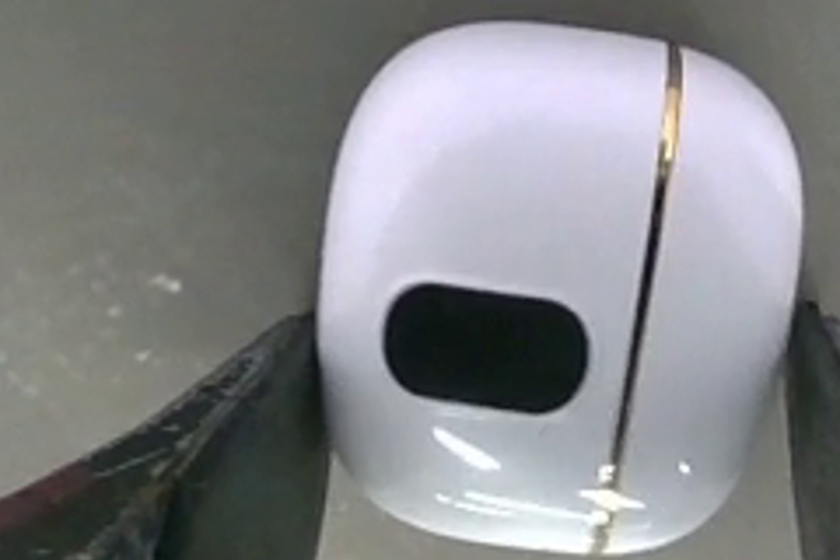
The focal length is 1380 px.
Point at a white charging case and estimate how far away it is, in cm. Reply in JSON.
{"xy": [568, 211], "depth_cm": 12.2}
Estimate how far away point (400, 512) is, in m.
0.14
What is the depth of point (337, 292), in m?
0.13
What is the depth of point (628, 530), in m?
0.13
